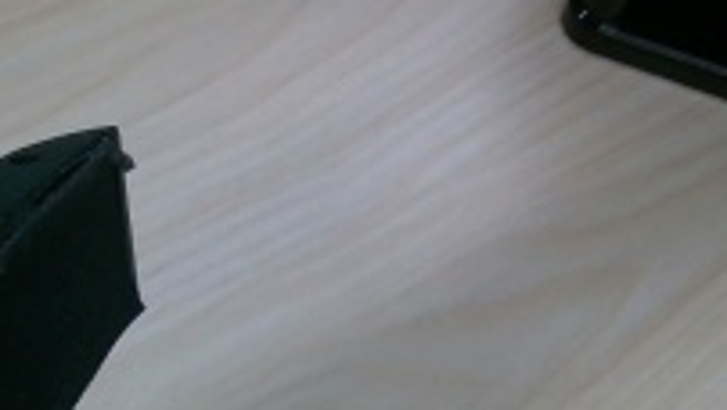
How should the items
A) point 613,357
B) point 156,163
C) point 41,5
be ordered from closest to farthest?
point 613,357, point 156,163, point 41,5

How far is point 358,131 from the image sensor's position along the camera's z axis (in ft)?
0.784

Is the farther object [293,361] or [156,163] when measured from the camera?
[156,163]

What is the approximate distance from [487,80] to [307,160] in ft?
0.206

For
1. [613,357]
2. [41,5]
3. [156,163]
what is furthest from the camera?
[41,5]

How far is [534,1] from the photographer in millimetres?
258

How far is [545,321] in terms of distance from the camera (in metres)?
0.217

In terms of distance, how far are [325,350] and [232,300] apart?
0.029m

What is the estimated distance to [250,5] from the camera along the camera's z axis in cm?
25.7

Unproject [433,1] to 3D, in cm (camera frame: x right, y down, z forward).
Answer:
(2.4, -6.9, 25.8)

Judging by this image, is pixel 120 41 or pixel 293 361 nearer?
pixel 293 361

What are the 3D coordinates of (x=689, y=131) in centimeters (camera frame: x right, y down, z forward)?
(10.4, -2.3, 23.9)

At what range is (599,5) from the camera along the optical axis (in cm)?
24.0

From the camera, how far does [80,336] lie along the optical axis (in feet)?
0.281

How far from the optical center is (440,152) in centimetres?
23.6

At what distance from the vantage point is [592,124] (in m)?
0.240

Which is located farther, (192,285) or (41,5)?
(41,5)

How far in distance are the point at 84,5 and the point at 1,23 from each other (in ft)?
0.083

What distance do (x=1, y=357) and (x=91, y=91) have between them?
185 millimetres

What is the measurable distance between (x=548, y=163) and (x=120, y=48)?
0.456ft

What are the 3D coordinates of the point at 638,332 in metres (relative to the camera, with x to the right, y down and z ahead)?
(0.077, 0.035, 0.215)

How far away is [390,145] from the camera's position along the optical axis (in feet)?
0.779

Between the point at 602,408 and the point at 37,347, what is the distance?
0.165m
